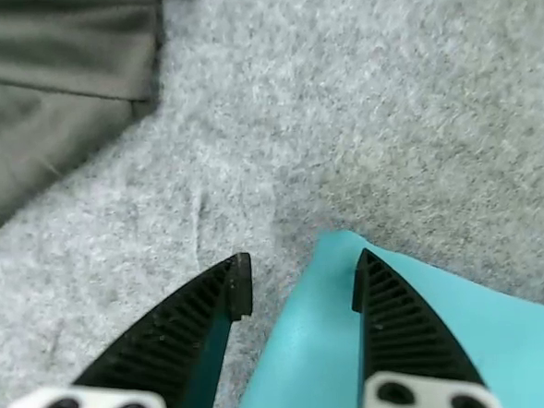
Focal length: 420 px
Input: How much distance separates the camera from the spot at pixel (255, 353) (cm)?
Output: 16.9 cm, roughly.
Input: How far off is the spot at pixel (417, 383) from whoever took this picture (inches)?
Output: The spot at pixel (417, 383) sits about 3.0 in away.
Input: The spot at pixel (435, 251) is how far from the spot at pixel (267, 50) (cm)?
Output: Approximately 9.5 cm.
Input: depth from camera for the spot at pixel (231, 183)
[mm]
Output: Estimated at 148 mm.
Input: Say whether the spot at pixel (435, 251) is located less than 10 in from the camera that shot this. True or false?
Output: True.
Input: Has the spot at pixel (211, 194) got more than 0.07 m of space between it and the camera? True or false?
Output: True.
